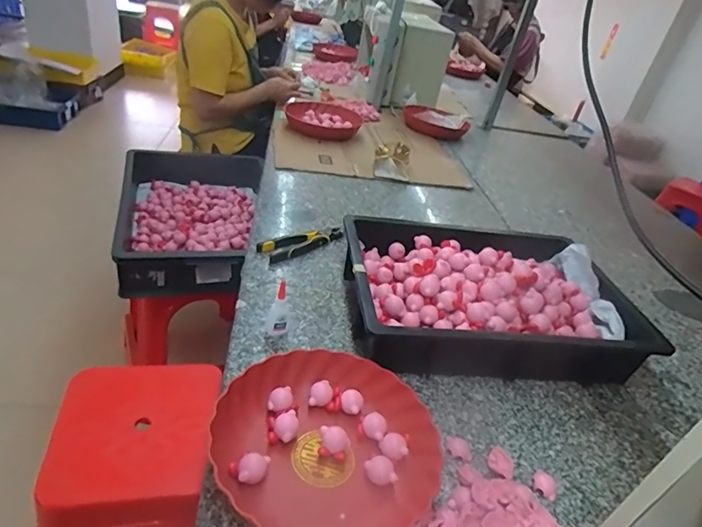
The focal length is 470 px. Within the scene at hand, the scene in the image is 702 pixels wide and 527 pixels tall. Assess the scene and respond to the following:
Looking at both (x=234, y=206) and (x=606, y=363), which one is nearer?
(x=606, y=363)

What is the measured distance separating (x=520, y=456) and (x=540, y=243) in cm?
45.3

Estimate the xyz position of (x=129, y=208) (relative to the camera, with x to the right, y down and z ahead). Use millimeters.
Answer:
(-587, -146, 1226)

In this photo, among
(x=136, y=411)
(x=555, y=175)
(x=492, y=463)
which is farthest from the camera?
(x=555, y=175)

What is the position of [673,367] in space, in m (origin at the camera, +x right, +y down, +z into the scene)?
(0.524, 0.170, 0.773)

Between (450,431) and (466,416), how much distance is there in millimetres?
39

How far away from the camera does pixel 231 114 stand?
1518mm

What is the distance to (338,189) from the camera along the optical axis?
3.724 ft

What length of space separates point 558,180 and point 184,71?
1.202 metres

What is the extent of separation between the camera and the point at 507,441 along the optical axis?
0.588m

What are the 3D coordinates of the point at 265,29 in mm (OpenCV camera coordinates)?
(-479, -1296, 2606)

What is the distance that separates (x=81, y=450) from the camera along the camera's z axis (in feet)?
2.346

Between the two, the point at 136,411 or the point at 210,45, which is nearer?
the point at 136,411

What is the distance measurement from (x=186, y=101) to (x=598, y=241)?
1.280 meters

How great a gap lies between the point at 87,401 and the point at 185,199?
71.9 centimetres

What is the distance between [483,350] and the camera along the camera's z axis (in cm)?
64.0

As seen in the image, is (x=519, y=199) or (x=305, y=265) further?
(x=519, y=199)

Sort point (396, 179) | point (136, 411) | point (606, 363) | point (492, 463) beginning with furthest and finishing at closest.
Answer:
point (396, 179), point (136, 411), point (606, 363), point (492, 463)

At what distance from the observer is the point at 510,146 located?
5.762 ft

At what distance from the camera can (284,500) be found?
471 millimetres

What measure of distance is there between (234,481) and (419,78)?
5.283 feet

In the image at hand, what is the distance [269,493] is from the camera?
0.474 meters

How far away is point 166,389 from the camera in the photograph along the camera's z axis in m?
0.823
